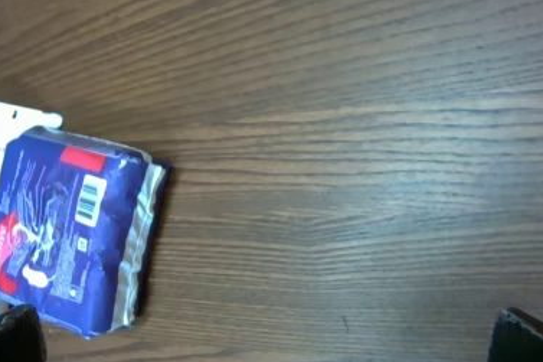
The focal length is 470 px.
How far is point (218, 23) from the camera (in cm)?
36.1
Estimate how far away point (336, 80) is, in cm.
32.2
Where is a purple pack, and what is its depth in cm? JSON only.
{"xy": [81, 186], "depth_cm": 32.1}
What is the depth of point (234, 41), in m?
0.354
